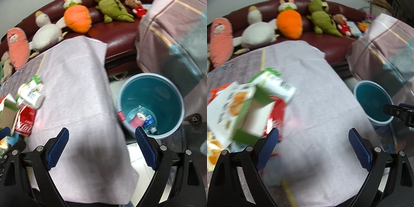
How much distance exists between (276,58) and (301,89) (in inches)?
8.53

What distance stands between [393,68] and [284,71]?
1.593 feet

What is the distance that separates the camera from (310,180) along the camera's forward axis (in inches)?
6.13

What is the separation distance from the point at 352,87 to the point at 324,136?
0.92 m

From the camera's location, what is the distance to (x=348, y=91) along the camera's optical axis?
0.961ft

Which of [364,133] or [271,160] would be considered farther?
[364,133]

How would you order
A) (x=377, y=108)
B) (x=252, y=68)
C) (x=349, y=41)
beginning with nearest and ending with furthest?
1. (x=252, y=68)
2. (x=377, y=108)
3. (x=349, y=41)

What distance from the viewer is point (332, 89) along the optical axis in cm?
29.3

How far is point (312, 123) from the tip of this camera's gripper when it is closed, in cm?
10.0

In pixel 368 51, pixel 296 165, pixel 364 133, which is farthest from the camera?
pixel 368 51

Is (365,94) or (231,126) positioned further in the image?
(365,94)

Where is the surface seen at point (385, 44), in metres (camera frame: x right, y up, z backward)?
(0.401, 0.317, -0.333)

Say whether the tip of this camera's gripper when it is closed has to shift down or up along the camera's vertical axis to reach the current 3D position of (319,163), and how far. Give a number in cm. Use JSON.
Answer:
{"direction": "down", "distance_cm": 9.3}

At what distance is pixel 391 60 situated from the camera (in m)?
0.33

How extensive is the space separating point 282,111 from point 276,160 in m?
0.11

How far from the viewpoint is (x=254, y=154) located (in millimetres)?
63

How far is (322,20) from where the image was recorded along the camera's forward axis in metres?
0.66

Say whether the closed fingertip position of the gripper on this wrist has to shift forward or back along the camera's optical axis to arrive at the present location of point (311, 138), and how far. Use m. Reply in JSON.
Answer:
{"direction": "forward", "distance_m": 0.079}

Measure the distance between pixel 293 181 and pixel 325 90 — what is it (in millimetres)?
258

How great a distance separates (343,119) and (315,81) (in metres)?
0.15

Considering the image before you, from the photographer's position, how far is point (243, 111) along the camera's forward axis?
0.372 ft

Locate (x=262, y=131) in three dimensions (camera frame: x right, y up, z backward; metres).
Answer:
(-0.086, -0.050, -0.153)

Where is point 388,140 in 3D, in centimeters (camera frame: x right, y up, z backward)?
(48.1, -23.4, -43.0)

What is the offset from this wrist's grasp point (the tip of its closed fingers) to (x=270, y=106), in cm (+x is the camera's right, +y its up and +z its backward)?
(-7.9, 2.9, -4.7)

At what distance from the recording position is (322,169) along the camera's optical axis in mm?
171

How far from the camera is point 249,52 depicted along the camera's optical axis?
1.394 feet

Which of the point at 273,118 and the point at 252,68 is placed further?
the point at 252,68
